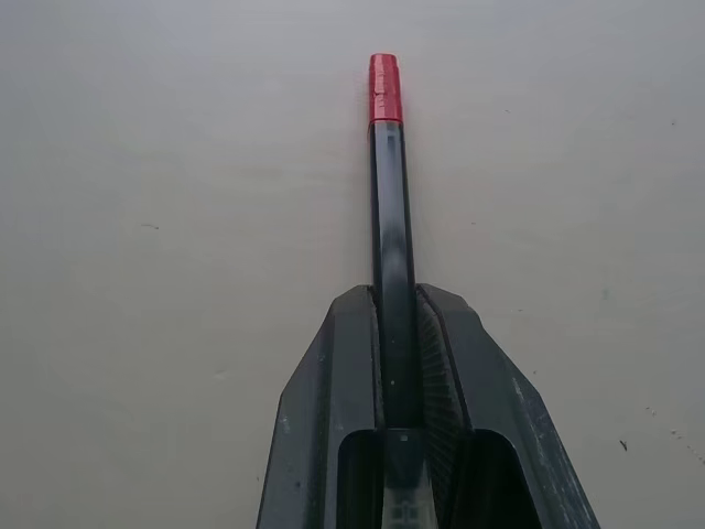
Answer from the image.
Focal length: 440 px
How far back from the lens is the slim black marker located at [391, 252]? Give it in meters. A rough figure will do.
Roughly 0.10 m.
Could you estimate how far the small red cap located at [384, 88] is from the camera? Give it in meters. A rough figure will do.
It's roughly 0.12 m from the lens.
Which has more distance from the camera: the surface at [431, 482] or the surface at [344, 183]?
The surface at [344, 183] is further away.
Could you work out the distance between the surface at [587, 316] and the small red cap located at [384, 88]? Give it in meters. A rough figure will do.
0.08 m or so.
How far away from the viewer does the surface at [386, 249] sit? Give it in meters. A rough figure will do.
The camera is 0.10 m from the surface at [386, 249].
Is the distance from the camera to the surface at [495, 395] smaller than the distance from the camera to the surface at [587, 316]?
Yes.
Tell me how far it is between the slim black marker located at [391, 252] and the surface at [431, 482]. Give it in meters. A rough figure will do.
About 0.05 m, straight-line.
